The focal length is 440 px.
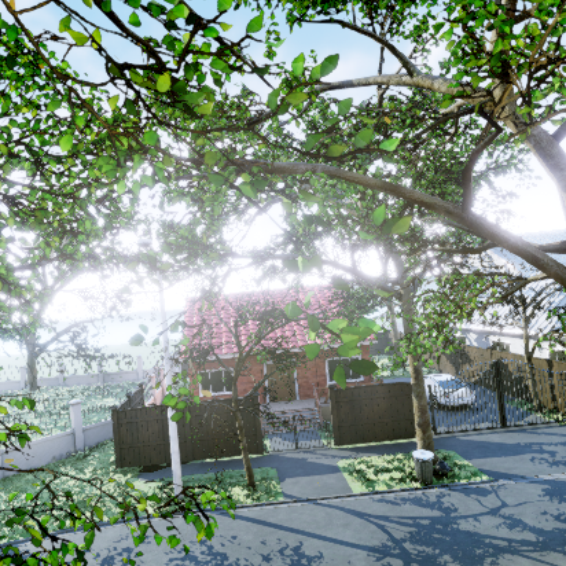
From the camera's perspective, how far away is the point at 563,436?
61.1ft

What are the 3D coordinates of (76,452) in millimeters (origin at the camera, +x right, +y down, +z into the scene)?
(-9989, 8166, 20060)

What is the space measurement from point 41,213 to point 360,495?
13075 millimetres

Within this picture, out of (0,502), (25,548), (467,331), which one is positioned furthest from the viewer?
(467,331)

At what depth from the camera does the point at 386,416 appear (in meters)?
19.0

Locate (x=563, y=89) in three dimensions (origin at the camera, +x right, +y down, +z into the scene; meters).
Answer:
(2.87, -1.99, 4.92)

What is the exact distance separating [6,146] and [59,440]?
18.6 metres

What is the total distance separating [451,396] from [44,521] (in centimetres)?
2178

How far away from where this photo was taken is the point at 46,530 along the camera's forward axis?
3639 millimetres

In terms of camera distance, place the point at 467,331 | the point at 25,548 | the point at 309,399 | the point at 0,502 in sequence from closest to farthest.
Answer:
the point at 25,548 → the point at 0,502 → the point at 309,399 → the point at 467,331

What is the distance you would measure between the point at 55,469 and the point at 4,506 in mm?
3666

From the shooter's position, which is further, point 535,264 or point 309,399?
point 309,399

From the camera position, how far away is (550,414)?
2124 centimetres

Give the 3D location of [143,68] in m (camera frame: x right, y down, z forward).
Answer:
(-0.80, -1.21, 2.42)

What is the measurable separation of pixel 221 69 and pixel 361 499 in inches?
554

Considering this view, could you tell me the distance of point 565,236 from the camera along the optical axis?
35207mm

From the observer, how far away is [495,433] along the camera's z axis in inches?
765

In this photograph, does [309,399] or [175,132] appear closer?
[175,132]

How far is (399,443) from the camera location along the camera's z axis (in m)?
18.9

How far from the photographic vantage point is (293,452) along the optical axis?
18.5m

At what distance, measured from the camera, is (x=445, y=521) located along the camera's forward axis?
12.7 metres

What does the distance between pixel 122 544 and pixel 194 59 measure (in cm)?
1316

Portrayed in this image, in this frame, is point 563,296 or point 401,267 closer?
point 401,267
